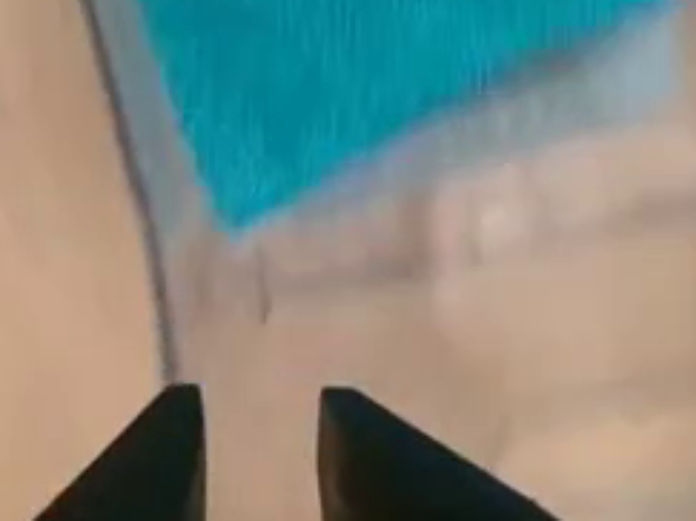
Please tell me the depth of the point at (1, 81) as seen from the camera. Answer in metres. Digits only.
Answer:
0.216
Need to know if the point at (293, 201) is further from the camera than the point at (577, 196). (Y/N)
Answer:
N
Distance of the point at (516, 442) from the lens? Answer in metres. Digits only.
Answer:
0.264
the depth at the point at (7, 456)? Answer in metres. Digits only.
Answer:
0.244
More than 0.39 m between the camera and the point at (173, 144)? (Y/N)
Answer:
N
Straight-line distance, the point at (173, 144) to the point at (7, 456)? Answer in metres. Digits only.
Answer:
0.097
